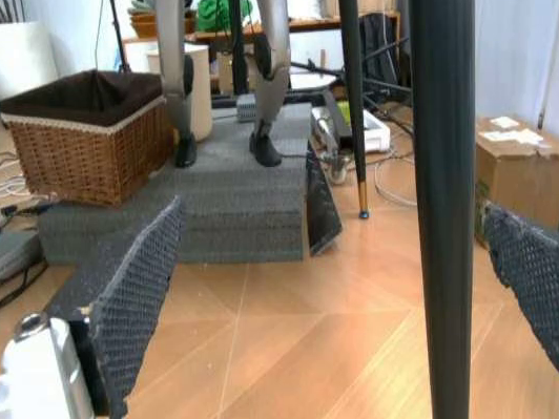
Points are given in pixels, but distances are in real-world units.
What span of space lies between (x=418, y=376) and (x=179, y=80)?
0.820 m

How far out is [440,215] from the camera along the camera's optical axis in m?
0.268

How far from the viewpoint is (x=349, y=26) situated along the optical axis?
2.763ft

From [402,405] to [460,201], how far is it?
0.401 m

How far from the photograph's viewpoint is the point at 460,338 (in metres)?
0.295

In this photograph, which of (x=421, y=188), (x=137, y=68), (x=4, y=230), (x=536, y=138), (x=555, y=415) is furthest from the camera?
(x=137, y=68)

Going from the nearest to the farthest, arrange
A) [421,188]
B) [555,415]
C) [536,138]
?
[421,188] < [555,415] < [536,138]

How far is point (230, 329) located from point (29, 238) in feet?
2.302

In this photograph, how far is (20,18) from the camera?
2396mm

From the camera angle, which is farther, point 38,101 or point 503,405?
point 38,101

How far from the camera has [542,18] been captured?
2.877ft

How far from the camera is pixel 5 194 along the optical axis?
143.9cm

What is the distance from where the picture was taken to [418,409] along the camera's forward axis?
0.559m

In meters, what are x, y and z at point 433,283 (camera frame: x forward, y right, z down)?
(0.287, 0.134, 0.048)

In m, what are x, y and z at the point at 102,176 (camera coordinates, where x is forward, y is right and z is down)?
(0.962, -0.490, -0.069)

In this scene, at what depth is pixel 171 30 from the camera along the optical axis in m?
0.920

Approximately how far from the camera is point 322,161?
1238mm

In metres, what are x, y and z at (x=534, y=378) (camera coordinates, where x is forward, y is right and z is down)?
(0.582, 0.457, 0.228)

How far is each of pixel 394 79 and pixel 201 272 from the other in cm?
170.6

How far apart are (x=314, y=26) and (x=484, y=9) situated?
1.099 m

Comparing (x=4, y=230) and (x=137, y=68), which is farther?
(x=137, y=68)

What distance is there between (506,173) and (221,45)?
1780 mm

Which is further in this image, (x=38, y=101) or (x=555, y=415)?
(x=38, y=101)
